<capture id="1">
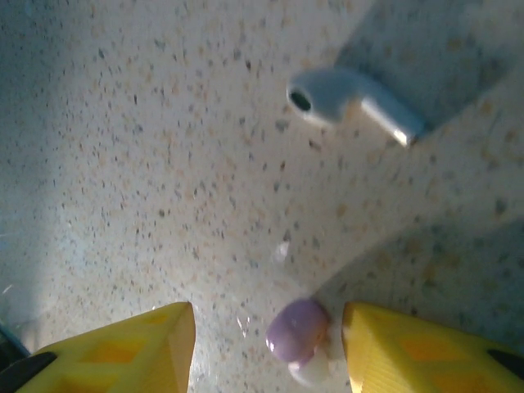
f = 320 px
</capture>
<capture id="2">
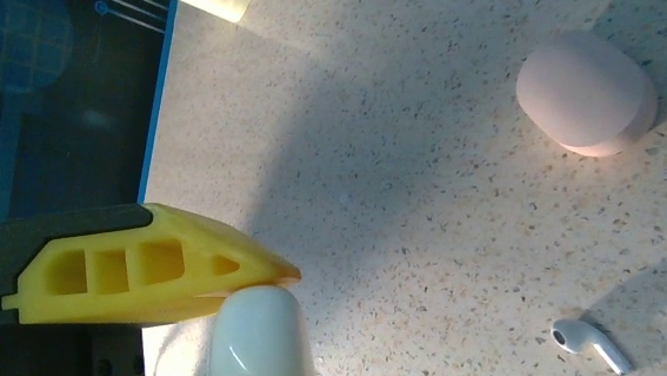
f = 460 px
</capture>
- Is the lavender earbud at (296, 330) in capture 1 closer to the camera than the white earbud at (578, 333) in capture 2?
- Yep.
